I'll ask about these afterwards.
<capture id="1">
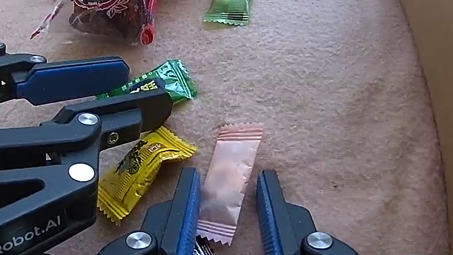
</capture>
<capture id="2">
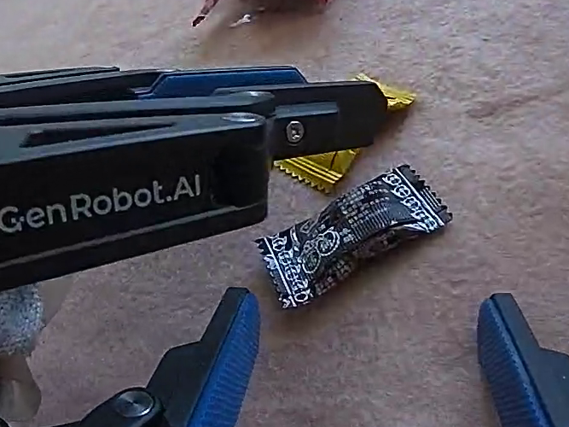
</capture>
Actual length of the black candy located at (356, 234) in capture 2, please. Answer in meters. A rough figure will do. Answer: 0.05 meters
